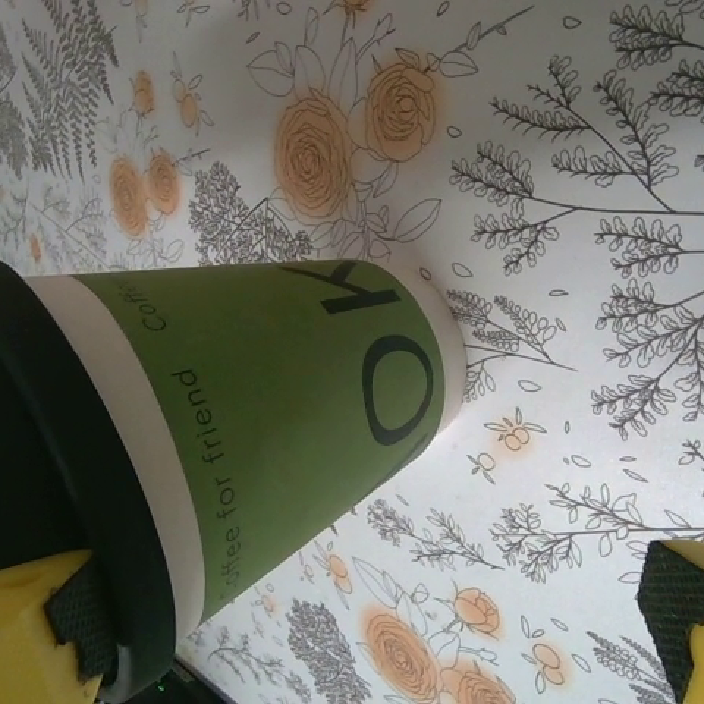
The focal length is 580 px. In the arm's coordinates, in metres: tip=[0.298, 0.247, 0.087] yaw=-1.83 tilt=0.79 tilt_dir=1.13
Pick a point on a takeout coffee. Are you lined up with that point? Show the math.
Takeout coffee: at (270, 412)
Spot straight below the gripper: (593, 423)
Error right in the image: about -0.033 m
Error up in the image: about 0.017 m
Image right, in the arm's axes = (cos(yaw), sin(yaw)) = (cos(-1.83), sin(-1.83)) = (-0.256, -0.967)
Image up, in the arm's axes = (-sin(yaw), cos(yaw)) = (0.967, -0.256)
Move = error right * image right + error up * image up = -0.033 * (-0.256, -0.967) + 0.017 * (0.967, -0.256) = (0.025, 0.028) m
Target = tip + move = (0.298, 0.247) + (0.025, 0.028) = (0.323, 0.275) m
Length of the move = sqrt(0.025^2 + 0.028^2) = 0.038 m
Lined up (within 0.02 m)? 0.038 >= 0.02, so no
